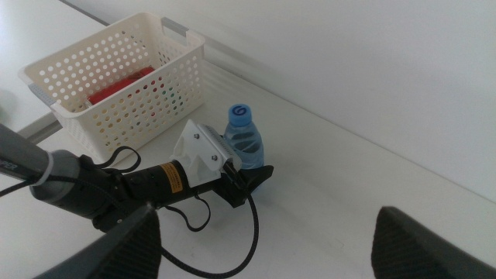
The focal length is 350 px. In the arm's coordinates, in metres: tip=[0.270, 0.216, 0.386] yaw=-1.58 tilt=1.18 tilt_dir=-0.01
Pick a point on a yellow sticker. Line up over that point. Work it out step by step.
Yellow sticker: at (172, 178)
Spot straight below the gripper: below the picture
Gap right in the picture ≈ -0.107 m
Gap up in the picture ≈ 0.234 m
Picture right, in the arm's axes = (cos(yaw), sin(yaw)) = (cos(-1.58), sin(-1.58)) = (-0.009, -1.000)
Picture up, in the arm's axes = (-sin(yaw), cos(yaw)) = (1.000, -0.009)
Move = gap right × picture right + gap up × picture up = -0.107 × (-0.009, -1.000) + 0.234 × (1.000, -0.009) = (0.235, 0.105) m
New position = tip + move = (0.270, 0.216) + (0.235, 0.105) = (0.505, 0.321) m
Length of the move = √(0.235² + 0.105²) = 0.257 m
Lined up before the move (within 0.02 m)? 0.257 ≥ 0.02, so no
